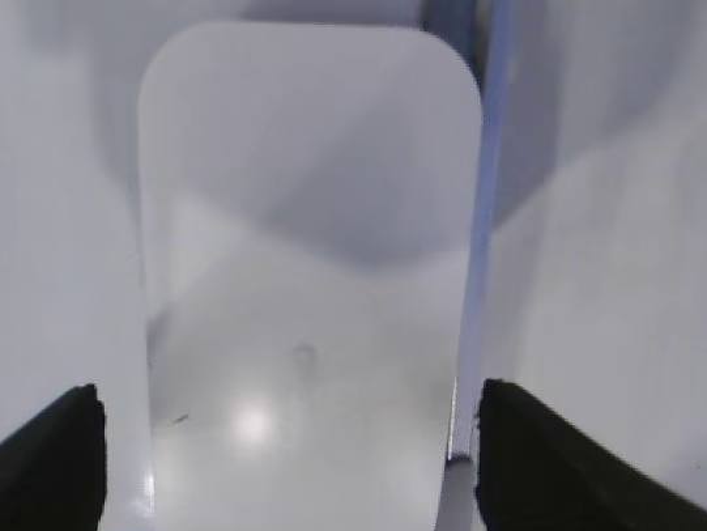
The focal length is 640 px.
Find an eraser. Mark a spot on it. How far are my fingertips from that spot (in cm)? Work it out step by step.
Where the fingertips would meet: at (289, 424), depth ≈ 12.1 cm
Eraser: at (306, 315), depth ≈ 11.9 cm
Ahead = object depth - fingertip depth = 11.9 - 12.1 = -0.2 cm
Right of the fingertips ≈ 0.3 cm
Down from the fingertips ≈ -2.1 cm
Distance = √(ahead² + right² + down²) = √((-0.2)² + 0.3² + (-2.1)²) = 2.1 cm
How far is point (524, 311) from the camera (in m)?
0.166
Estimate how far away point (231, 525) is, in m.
0.137
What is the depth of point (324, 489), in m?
0.133
